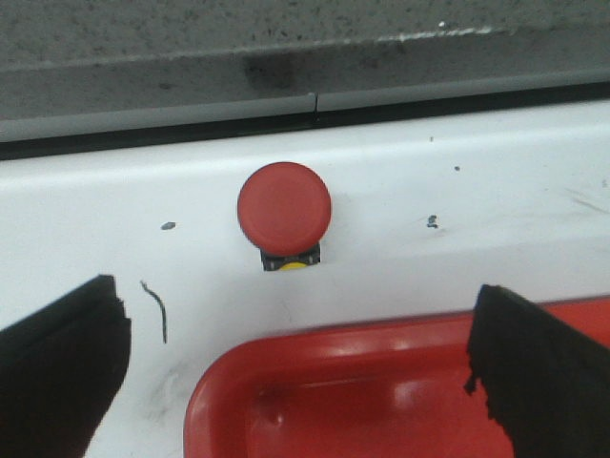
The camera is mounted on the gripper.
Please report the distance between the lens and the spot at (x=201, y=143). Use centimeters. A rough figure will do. 28 cm
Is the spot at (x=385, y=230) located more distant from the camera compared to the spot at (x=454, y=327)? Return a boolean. True
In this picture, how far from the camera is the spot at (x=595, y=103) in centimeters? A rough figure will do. 29 cm
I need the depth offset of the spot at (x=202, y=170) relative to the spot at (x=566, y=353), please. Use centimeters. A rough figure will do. 20 cm
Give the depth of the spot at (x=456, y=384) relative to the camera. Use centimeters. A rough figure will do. 24 cm
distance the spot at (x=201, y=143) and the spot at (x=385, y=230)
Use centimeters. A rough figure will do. 12 cm
